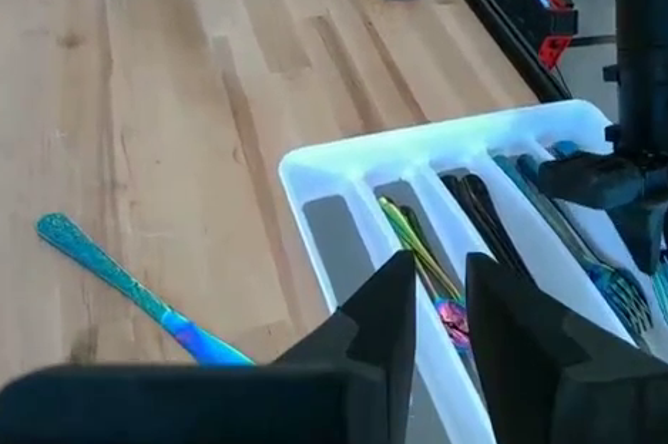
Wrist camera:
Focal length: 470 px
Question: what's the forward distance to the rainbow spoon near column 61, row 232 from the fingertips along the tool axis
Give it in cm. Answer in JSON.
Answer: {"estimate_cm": 18.4}

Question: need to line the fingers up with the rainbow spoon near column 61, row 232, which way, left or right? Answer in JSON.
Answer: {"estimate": "left"}

